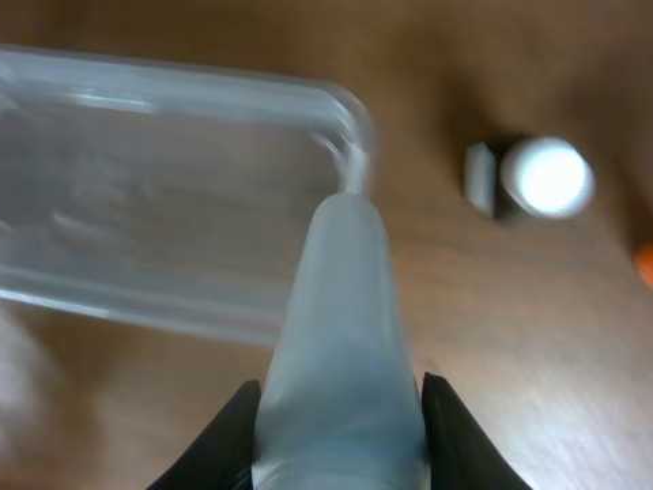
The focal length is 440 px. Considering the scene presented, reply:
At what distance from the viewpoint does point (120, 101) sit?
323 mm

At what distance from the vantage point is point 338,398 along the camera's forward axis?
7.0 centimetres

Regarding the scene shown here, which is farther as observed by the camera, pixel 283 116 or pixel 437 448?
pixel 283 116

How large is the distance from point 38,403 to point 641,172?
1.622 feet

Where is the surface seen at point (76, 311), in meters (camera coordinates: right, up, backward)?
(-0.202, -0.053, -0.353)

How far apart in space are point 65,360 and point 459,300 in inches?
12.54

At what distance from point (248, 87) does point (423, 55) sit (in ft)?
0.401

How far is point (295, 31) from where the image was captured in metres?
0.301

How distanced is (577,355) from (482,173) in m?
0.159

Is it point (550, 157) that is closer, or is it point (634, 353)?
point (550, 157)

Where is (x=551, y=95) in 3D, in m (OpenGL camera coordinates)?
(0.147, 0.098, -0.288)

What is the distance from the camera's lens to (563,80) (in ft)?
0.940

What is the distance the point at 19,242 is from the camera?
35.0cm

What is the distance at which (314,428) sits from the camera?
0.068 metres

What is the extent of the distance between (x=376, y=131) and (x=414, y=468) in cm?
26.3

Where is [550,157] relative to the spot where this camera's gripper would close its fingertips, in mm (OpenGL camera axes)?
(98, 72, -95)

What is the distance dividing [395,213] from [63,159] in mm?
255

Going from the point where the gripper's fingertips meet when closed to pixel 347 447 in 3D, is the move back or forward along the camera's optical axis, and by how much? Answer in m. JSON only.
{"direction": "back", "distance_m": 0.029}

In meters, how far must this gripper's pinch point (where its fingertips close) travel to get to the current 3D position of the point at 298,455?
0.029

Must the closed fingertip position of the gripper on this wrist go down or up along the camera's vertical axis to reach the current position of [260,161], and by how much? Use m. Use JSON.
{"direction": "up", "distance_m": 0.095}

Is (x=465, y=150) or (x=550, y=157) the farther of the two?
(x=465, y=150)

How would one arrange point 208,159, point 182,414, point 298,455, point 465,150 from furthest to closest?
point 182,414
point 208,159
point 465,150
point 298,455

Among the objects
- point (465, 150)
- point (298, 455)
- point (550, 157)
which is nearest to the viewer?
point (298, 455)

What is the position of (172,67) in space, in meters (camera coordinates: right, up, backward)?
(-0.111, 0.128, -0.314)

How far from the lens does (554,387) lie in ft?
1.041

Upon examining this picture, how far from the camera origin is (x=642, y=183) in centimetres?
29.0

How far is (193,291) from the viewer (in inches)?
13.33
